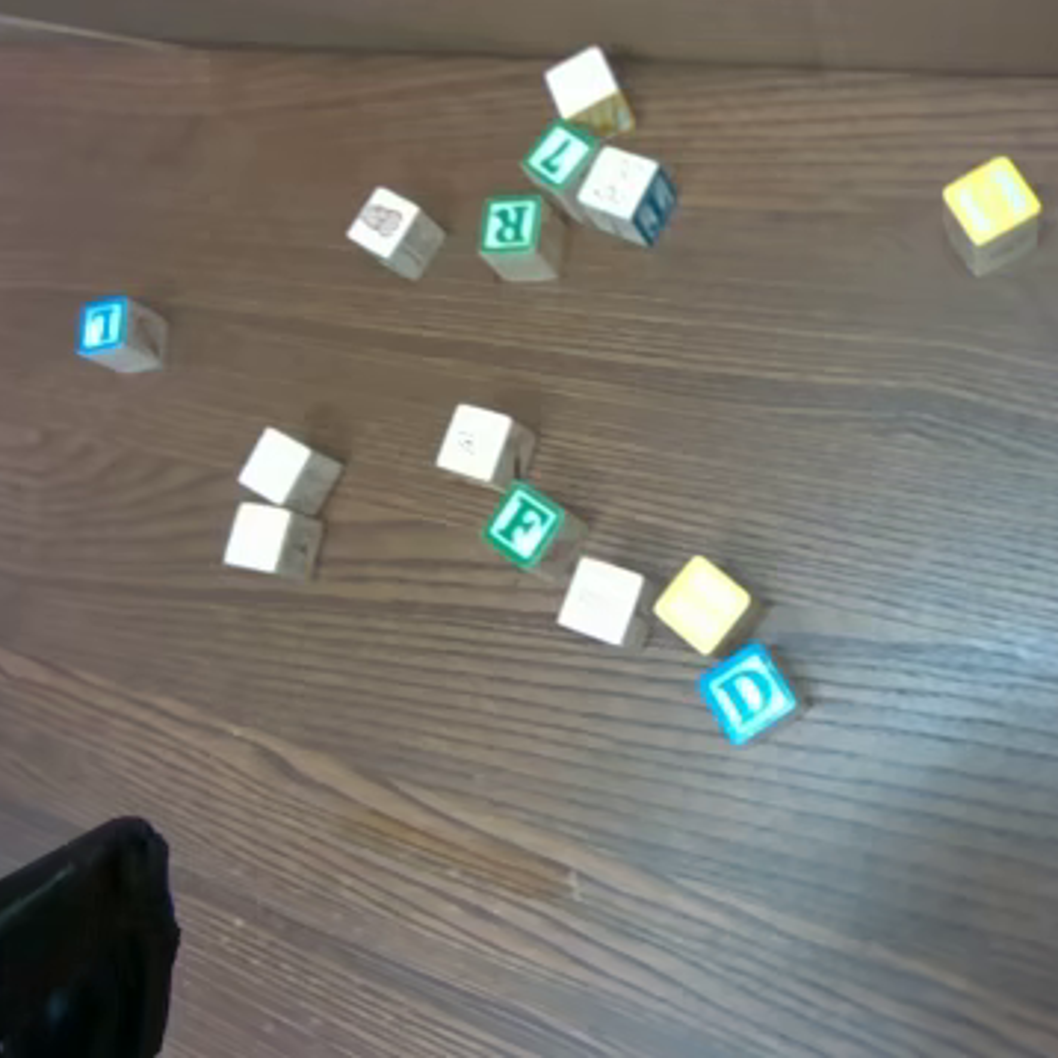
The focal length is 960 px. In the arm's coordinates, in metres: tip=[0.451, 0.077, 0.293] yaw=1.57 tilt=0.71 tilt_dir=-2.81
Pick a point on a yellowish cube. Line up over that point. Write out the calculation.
Yellowish cube: at (704, 601)
Going straight down, the gripper lands at: (882, 781)
Gap right in the picture ≈ -0.065 m
Gap up in the picture ≈ 0.070 m
Picture right, in the arm's axes = (cos(yaw), sin(yaw)) = (cos(1.57), sin(1.57)) = (0.001, 1.000)
Picture up, in the arm's axes = (-sin(yaw), cos(yaw)) = (-1.000, 0.001)
Move = gap right * picture right + gap up * picture up = -0.065 * (0.001, 1.000) + 0.070 * (-1.000, 0.001) = (-0.070, -0.065) m
Target = tip + move = (0.451, 0.077) + (-0.070, -0.065) = (0.381, 0.012) m
Length of the move = sqrt((-0.070)^2 + (-0.065)^2) = 0.096 m
Already lined up (within 0.02 m)? 0.096 >= 0.02, so no
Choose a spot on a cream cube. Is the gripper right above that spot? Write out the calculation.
Cream cube: at (391, 231)
Going straight down, the gripper lands at: (882, 781)
Gap right in the picture ≈ -0.226 m
Gap up in the picture ≈ 0.261 m
Picture right, in the arm's axes = (cos(yaw), sin(yaw)) = (cos(1.57), sin(1.57)) = (0.001, 1.000)
Picture up, in the arm's axes = (-sin(yaw), cos(yaw)) = (-1.000, 0.001)
Move = gap right * picture right + gap up * picture up = -0.226 * (0.001, 1.000) + 0.261 * (-1.000, 0.001) = (-0.261, -0.226) m
Target = tip + move = (0.451, 0.077) + (-0.261, -0.226) = (0.190, -0.149) m
Length of the move = sqrt((-0.261)^2 + (-0.226)^2) = 0.345 m
Lined up (within 0.02 m)? 0.345 >= 0.02, so no
